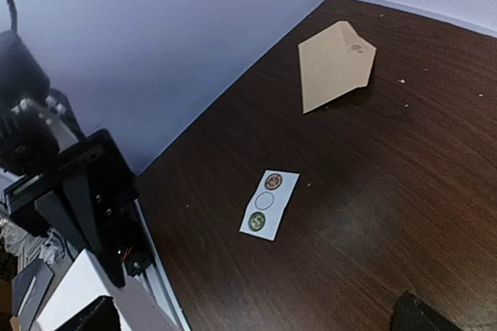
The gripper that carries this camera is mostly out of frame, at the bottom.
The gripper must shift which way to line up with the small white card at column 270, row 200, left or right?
Right
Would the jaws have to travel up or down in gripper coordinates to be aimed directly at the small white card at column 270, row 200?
Down
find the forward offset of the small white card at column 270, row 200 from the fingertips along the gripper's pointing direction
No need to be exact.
37 centimetres
